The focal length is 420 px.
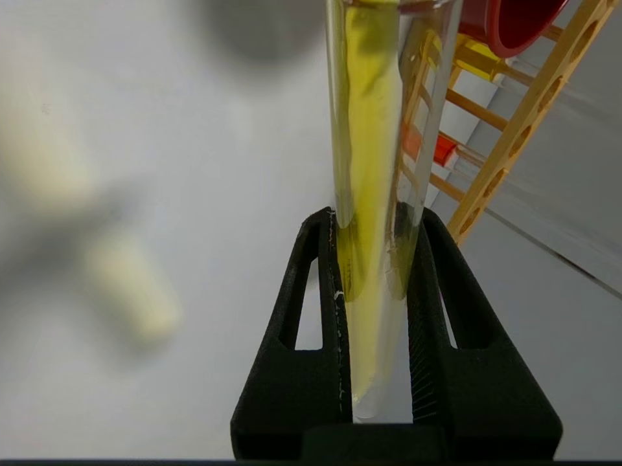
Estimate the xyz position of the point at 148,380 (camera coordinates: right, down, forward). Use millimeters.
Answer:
(-102, 94, 271)

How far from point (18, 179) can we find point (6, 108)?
0.080 ft

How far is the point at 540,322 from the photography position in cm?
45.0

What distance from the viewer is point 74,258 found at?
0.572 ft

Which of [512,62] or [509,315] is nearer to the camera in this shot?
[512,62]

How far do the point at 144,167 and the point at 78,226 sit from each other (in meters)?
0.034

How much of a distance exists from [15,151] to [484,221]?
0.442 metres

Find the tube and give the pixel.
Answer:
(372, 162)

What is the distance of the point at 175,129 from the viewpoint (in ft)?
0.570

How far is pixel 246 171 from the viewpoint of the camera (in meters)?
0.223

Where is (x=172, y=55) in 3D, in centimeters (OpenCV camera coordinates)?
(-4.9, -6.3, 15.4)

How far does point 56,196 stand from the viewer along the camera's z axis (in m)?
0.153

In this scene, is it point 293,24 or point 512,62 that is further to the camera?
point 512,62

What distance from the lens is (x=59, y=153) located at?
0.145 metres

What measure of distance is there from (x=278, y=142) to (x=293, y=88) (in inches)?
1.19

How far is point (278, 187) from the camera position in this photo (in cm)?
25.3

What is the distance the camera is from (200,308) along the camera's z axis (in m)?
0.267

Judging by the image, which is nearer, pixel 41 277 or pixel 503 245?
pixel 41 277
